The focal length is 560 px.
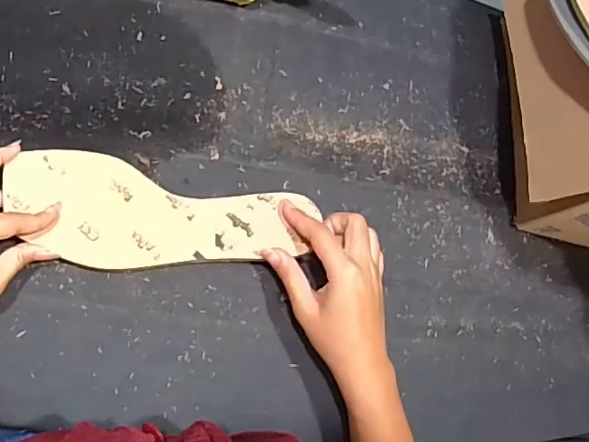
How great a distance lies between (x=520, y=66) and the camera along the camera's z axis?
49.4cm

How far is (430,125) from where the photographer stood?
0.558 metres

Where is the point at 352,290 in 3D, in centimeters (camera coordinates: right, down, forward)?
(4.2, 4.7, 38.9)

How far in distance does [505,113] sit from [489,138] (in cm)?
3.3

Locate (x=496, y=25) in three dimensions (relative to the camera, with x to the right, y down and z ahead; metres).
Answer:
(0.250, -0.215, 0.590)

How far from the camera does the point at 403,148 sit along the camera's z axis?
1.790 ft

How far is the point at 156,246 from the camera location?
401 mm

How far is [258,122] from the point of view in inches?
19.38

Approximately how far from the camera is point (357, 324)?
0.388 m

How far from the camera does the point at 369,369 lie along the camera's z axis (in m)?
0.389

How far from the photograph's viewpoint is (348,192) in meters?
0.475

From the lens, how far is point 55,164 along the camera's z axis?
37.8cm

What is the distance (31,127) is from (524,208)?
461 millimetres

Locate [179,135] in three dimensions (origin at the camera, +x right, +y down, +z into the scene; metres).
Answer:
(-0.094, -0.071, 0.452)
